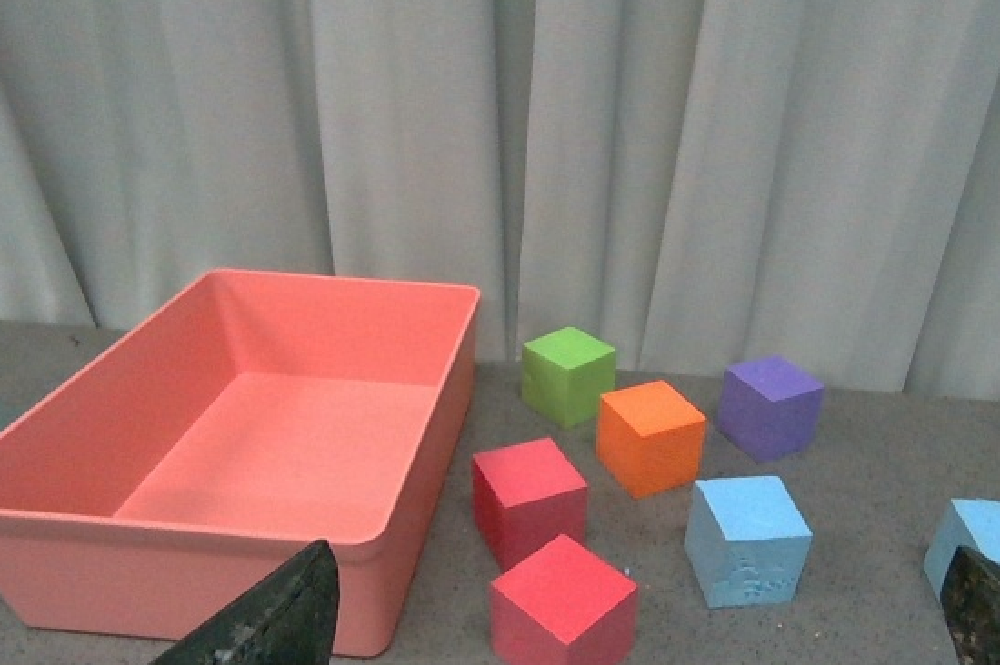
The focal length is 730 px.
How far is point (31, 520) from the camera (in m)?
0.36
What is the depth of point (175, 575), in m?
0.38
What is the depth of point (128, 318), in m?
0.78
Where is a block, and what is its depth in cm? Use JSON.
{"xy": [562, 609], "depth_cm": 38.7}
